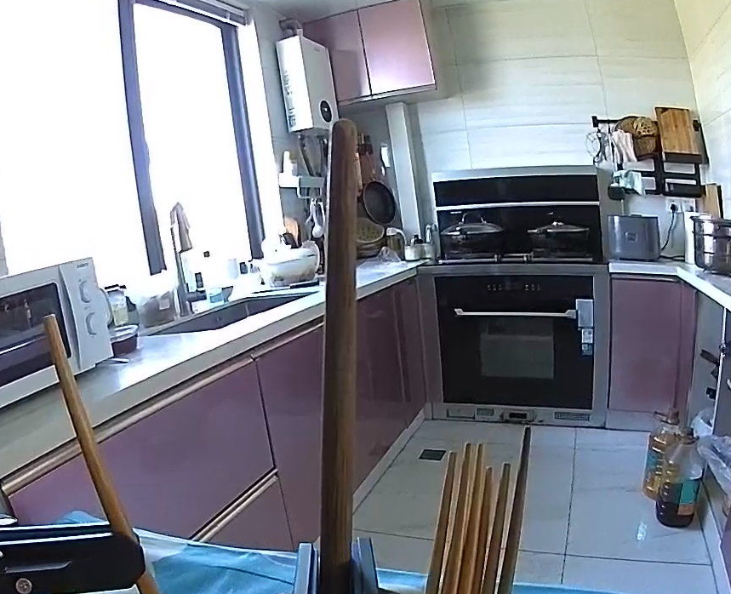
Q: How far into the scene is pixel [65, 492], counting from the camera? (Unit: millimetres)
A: 699 millimetres
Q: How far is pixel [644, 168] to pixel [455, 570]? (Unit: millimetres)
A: 2808 millimetres
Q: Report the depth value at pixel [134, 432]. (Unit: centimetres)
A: 86.4 centimetres
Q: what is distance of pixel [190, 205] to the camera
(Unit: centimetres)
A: 214.2 centimetres
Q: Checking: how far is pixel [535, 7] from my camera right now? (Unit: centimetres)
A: 254.8 centimetres
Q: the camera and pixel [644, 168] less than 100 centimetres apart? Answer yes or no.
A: no
